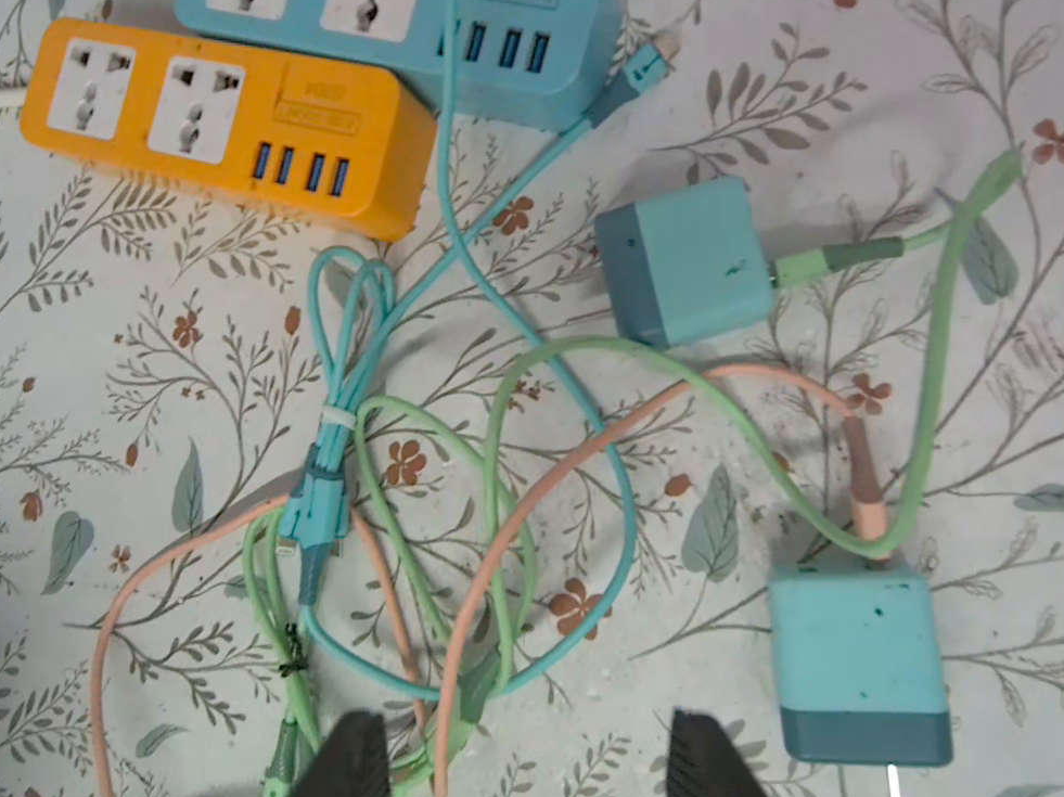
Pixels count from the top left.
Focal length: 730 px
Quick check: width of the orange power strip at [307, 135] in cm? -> Somewhere near 5.0 cm.
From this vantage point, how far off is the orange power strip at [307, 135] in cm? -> Close to 25.1 cm.
